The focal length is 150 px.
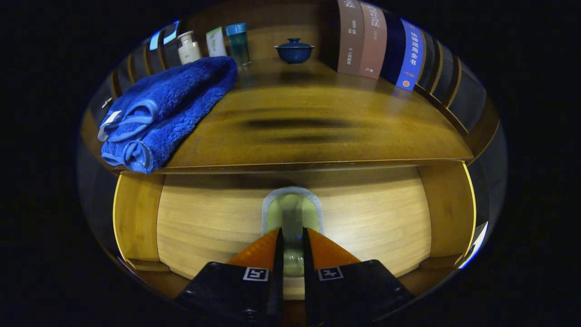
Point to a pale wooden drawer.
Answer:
[218,223]

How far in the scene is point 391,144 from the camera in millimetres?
96

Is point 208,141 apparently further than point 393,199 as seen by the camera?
No

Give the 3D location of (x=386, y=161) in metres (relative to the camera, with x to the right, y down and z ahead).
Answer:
(0.063, -0.007, 0.088)

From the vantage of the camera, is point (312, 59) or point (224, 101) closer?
point (224, 101)

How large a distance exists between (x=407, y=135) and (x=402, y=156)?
3.6 centimetres

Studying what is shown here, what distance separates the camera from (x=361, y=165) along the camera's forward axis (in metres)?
0.089

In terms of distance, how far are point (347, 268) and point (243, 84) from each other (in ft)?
0.766

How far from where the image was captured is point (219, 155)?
9.1 centimetres

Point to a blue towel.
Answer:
(168,109)

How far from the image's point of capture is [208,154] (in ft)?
0.302

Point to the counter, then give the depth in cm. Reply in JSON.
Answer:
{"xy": [317, 131], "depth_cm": 10.2}

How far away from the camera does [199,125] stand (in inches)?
4.38

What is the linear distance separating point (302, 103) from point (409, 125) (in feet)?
0.369

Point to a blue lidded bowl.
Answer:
(294, 50)

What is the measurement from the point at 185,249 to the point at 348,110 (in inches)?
10.08

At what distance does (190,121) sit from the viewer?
0.330ft

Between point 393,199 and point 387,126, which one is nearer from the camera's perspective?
point 387,126

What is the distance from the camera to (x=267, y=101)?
12.6 centimetres

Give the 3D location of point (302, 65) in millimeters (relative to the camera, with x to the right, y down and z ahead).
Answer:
(14, -211, 199)

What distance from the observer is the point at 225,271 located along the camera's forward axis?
56 millimetres
